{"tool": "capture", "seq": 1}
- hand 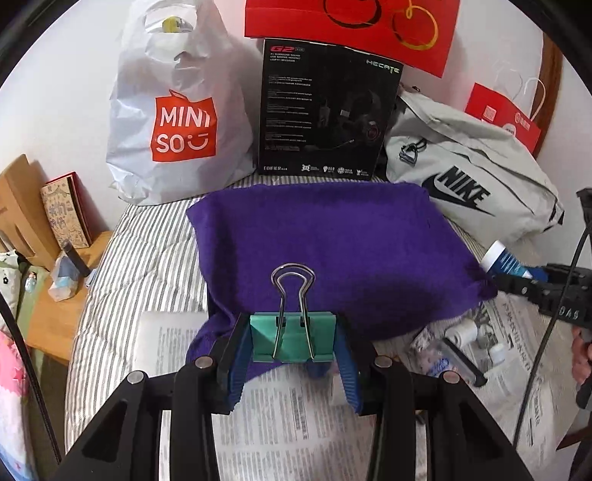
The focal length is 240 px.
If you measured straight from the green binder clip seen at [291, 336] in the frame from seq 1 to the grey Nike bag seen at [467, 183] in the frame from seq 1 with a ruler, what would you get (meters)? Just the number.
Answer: 0.383
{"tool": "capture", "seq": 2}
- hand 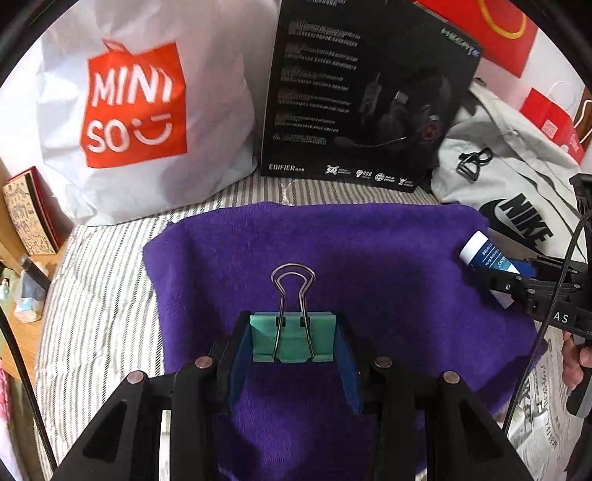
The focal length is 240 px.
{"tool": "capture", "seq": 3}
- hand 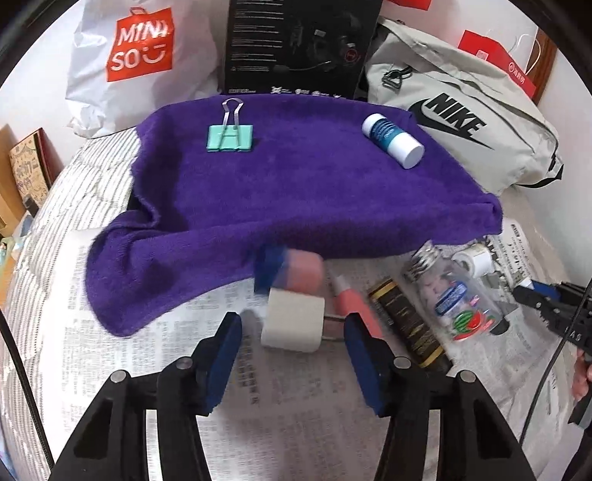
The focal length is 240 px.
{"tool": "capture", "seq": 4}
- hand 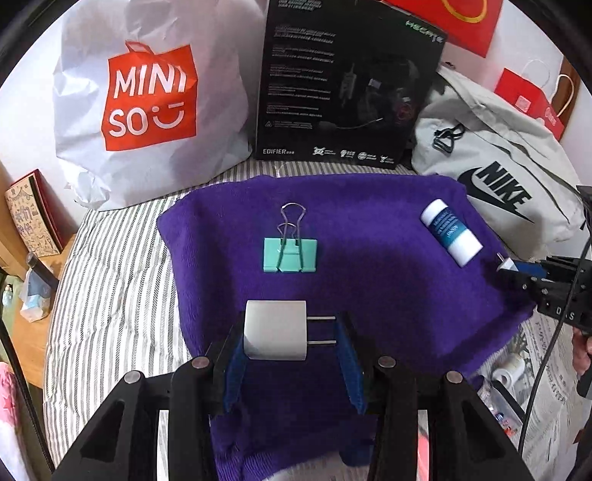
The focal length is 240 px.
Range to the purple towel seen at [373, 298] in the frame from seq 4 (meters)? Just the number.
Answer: 0.181
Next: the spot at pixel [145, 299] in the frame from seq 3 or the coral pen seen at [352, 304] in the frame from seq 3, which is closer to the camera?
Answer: spot at pixel [145, 299] in the frame from seq 3
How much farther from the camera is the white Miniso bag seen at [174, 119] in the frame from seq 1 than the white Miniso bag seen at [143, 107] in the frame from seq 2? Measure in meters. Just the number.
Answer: 0.125
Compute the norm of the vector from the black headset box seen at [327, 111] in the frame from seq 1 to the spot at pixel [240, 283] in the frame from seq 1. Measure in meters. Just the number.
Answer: 0.278
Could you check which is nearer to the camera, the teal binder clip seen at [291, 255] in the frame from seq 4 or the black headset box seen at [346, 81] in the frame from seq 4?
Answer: teal binder clip
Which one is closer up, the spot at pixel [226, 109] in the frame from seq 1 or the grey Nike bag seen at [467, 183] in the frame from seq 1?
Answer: spot at pixel [226, 109] in the frame from seq 1
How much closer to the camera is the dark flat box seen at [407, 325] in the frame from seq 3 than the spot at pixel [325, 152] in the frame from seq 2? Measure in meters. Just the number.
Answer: 0.115
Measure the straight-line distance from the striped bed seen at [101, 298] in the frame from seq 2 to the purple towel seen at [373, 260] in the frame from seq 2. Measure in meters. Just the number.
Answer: 0.245
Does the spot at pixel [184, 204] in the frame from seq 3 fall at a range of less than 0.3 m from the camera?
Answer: yep
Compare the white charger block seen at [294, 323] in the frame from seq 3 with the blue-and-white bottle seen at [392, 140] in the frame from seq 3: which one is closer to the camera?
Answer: white charger block
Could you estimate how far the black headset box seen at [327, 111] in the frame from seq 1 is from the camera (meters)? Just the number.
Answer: 0.320
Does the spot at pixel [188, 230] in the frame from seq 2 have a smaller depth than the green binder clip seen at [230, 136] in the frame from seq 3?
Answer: yep
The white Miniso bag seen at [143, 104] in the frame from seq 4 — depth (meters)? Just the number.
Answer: 0.128
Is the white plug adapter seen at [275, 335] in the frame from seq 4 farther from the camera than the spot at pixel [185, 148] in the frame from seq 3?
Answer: nope
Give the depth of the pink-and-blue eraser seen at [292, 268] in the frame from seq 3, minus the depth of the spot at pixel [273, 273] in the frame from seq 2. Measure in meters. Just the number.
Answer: -0.058
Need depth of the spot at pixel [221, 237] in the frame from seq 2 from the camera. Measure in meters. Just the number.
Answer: 0.168
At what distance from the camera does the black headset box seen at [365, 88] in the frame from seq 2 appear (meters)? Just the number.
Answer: 0.183
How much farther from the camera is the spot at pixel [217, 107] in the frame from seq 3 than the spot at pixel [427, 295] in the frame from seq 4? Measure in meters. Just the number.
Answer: 0.039
